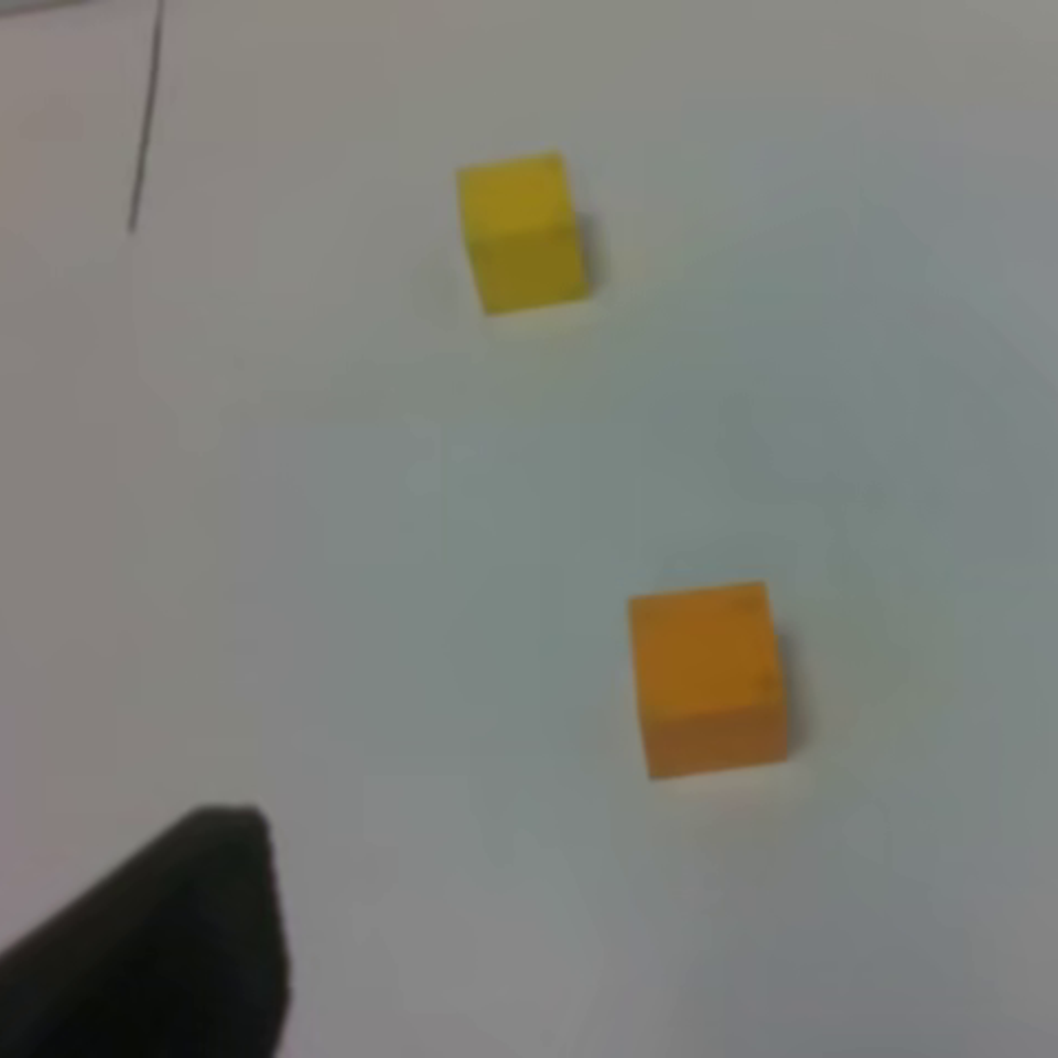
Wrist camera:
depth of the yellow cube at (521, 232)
around 42 centimetres
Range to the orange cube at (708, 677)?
around 32 centimetres
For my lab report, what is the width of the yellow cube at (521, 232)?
around 3 centimetres
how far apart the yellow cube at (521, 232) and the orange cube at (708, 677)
around 17 centimetres
